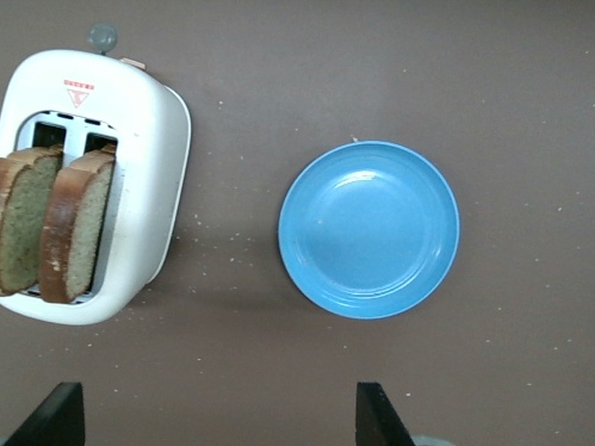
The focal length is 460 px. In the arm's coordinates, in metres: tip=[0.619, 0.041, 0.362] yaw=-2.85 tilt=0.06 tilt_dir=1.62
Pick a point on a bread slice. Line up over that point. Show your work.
Bread slice: at (17, 183)
Where the gripper would land: (246, 224)
Error right in the image ≈ -0.148 m
Error up in the image ≈ 0.066 m
Image right, in the arm's axes = (cos(yaw), sin(yaw)) = (cos(-2.85), sin(-2.85)) = (-0.958, -0.287)
Image up, in the arm's axes = (-sin(yaw), cos(yaw)) = (0.287, -0.958)
Move = error right × image right + error up × image up = -0.148 × (-0.958, -0.287) + 0.066 × (0.287, -0.958) = (0.161, -0.021) m
Target = tip + move = (0.619, 0.041) + (0.161, -0.021) = (0.780, 0.020) m
Length of the move = √(0.161² + (-0.021)²) = 0.162 m
Already lined up (within 0.02 m)? 0.162 ≥ 0.02, so no
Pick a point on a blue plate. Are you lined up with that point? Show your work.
Blue plate: at (370, 215)
Where the gripper would land: (246, 224)
Error right in the image ≈ 0.139 m
Error up in the image ≈ 0.010 m
Image right, in the arm's axes = (cos(yaw), sin(yaw)) = (cos(-2.85), sin(-2.85)) = (-0.958, -0.287)
Image up, in the arm's axes = (-sin(yaw), cos(yaw)) = (0.287, -0.958)
Move = error right × image right + error up × image up = 0.139 × (-0.958, -0.287) + 0.010 × (0.287, -0.958) = (-0.130, -0.049) m
Target = tip + move = (0.619, 0.041) + (-0.130, -0.049) = (0.489, -0.008) m
Length of the move = √((-0.130)² + (-0.049)²) = 0.139 m
Lined up (within 0.02 m)? 0.139 ≥ 0.02, so no
